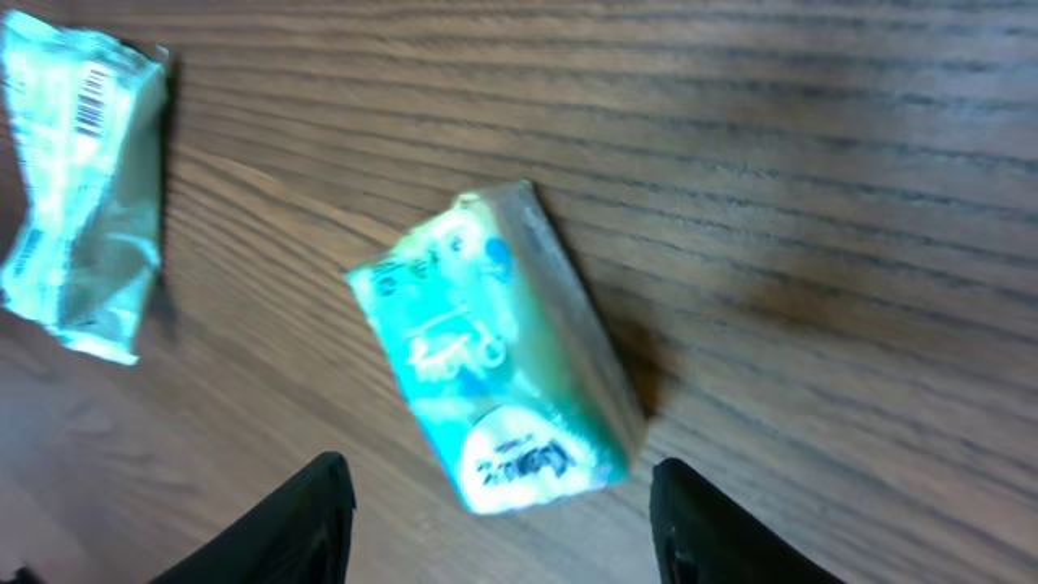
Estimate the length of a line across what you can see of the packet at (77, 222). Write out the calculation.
True size ~ 12.4 cm
Endpoints: (73, 349), (85, 31)
Apparent size = sqrt((85 - 73)**2 + (349 - 31)**2) = 318 px
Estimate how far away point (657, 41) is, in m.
0.119
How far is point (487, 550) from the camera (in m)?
0.175
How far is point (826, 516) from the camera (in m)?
0.123
